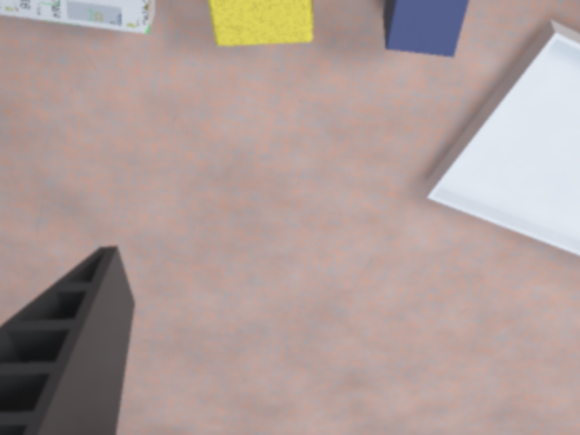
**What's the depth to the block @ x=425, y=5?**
approx. 40.9 centimeters

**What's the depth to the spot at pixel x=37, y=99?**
approx. 51.6 centimeters

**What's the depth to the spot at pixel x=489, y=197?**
approx. 55.4 centimeters

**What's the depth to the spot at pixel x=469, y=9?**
approx. 45.2 centimeters

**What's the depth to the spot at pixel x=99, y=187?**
approx. 56.9 centimeters

